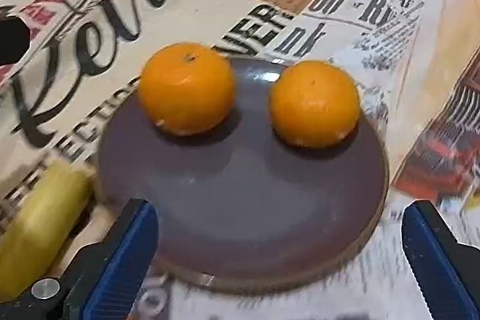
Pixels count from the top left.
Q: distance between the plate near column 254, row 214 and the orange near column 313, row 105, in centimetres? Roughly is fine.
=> About 8 cm
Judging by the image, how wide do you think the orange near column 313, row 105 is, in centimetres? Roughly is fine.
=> About 6 cm
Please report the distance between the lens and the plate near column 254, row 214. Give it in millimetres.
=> About 248 mm
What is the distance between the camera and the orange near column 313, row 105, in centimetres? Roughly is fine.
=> About 26 cm
